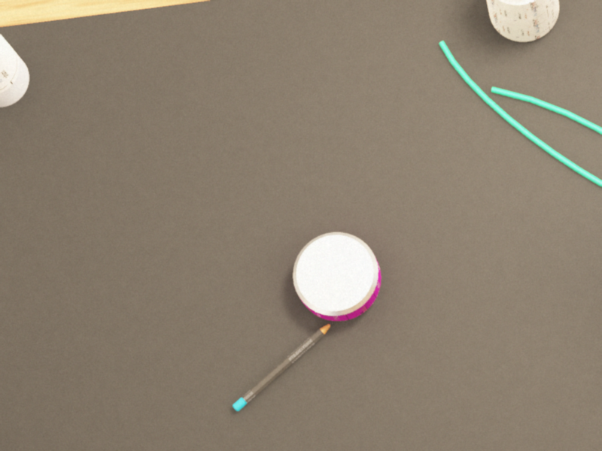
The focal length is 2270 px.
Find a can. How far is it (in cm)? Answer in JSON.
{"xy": [337, 276], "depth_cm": 224.7}
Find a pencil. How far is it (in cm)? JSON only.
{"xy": [281, 367], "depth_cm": 226.0}
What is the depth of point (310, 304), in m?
2.25
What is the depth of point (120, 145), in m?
2.35
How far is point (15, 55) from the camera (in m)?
2.34
